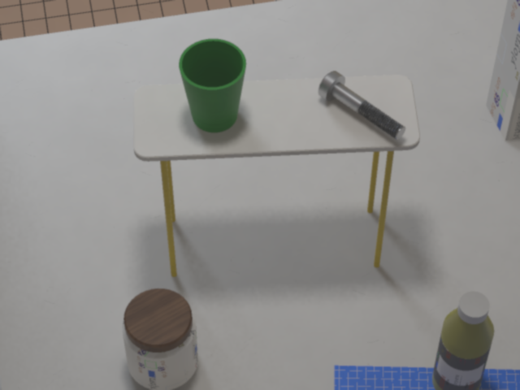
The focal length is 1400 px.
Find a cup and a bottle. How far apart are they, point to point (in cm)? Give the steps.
Cup: pixel (212, 72), depth ≈ 140.9 cm
Bottle: pixel (464, 344), depth ≈ 140.2 cm
Difference across the image ≈ 37.1 cm
Depth difference = 140.9 − 140.2 = 0.7 cm
Straight-line distance = √(difference across the image² + depth difference²) = √(37.1² + 0.7²) = 37.1 cm
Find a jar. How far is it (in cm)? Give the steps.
Location: (160, 339)
Opposite edges: (123, 341), (196, 336)
Apparent size = √((196 − 123)² + (341 − 336)²) = 73 px
Actual size ≈ 7.5 cm
Distance from the camera = focal length × actual size / apparent size = 1400 × 7.5 / 73 = 143.8 cm
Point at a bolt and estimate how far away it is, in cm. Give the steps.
Location: (357, 104)
Opposite edges: (323, 79), (401, 136)
Apparent size = √((401 − 323)² + (136 − 79)²) = 97 px
Actual size ≈ 9.9 cm
Distance from the camera = focal length × actual size / apparent size = 1400 × 9.9 / 97 = 142.9 cm
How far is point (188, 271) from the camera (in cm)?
159.1
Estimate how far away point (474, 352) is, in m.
1.407
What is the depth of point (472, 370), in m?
1.440
